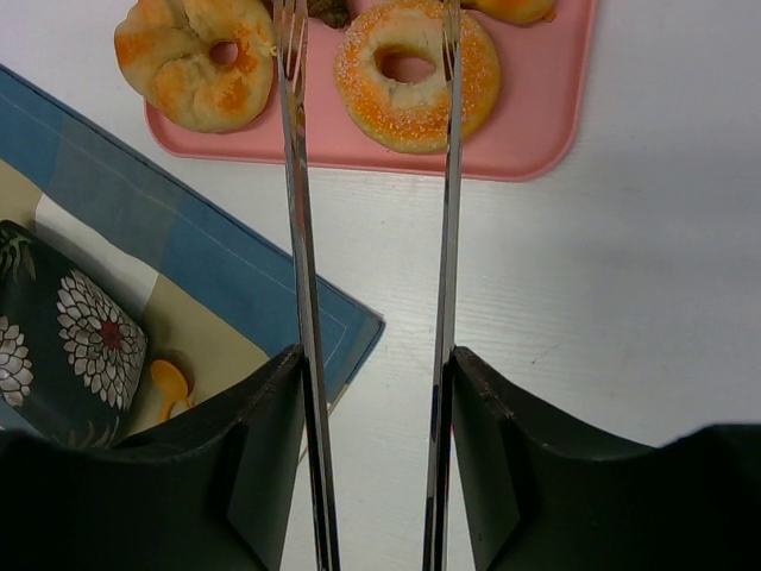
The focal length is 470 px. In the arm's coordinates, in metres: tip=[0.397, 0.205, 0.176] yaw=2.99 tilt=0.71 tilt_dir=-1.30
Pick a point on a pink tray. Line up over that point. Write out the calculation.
Pink tray: pixel (523, 143)
Where the gripper would land: (467, 260)
Gap right in the image ≈ 0.032 m
Gap up in the image ≈ 0.073 m
Image right, in the arm's axes = (cos(yaw), sin(yaw)) = (cos(2.99), sin(2.99)) = (-0.989, 0.151)
Image up, in the arm's axes = (-sin(yaw), cos(yaw)) = (-0.151, -0.989)
Move = gap right × image right + gap up × image up = 0.032 × (-0.989, 0.151) + 0.073 × (-0.151, -0.989) = (-0.043, -0.067) m
Goal = tip + move = (0.397, 0.205) + (-0.043, -0.067) = (0.354, 0.138) m
Distance to move = √((-0.043)² + (-0.067)²) = 0.080 m
Lined up before the move (within 0.02 m)? 0.080 ≥ 0.02, so no
